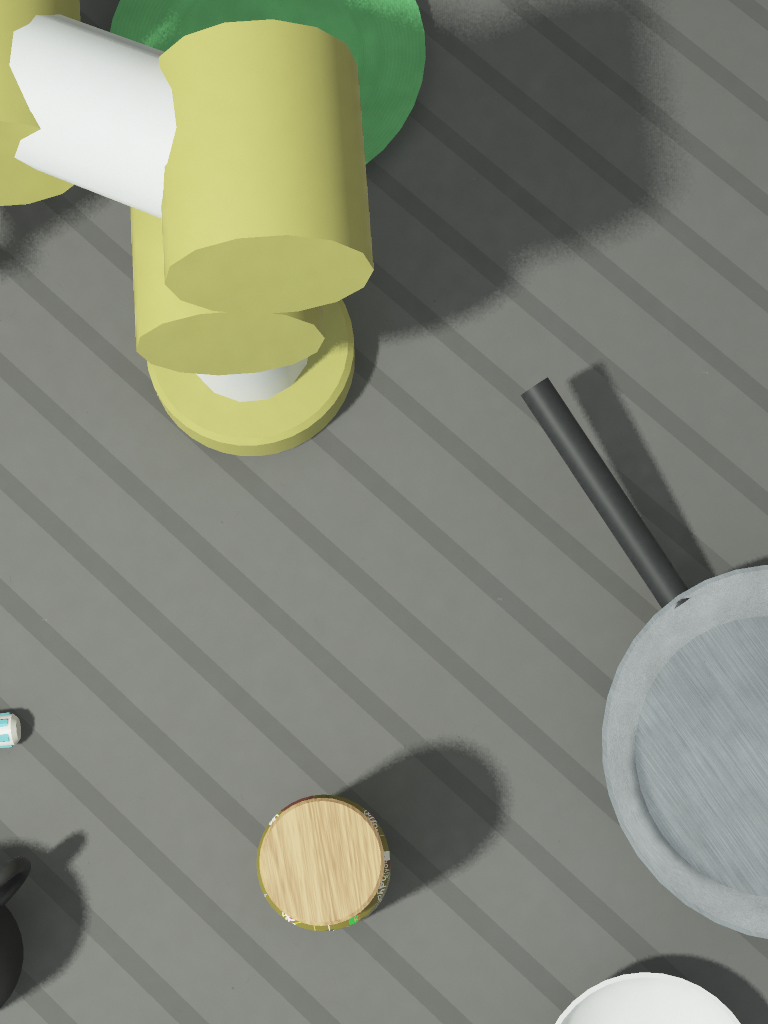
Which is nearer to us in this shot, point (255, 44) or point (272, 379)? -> point (255, 44)
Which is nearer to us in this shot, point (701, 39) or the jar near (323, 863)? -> jar near (323, 863)
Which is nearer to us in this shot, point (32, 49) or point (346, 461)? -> point (32, 49)
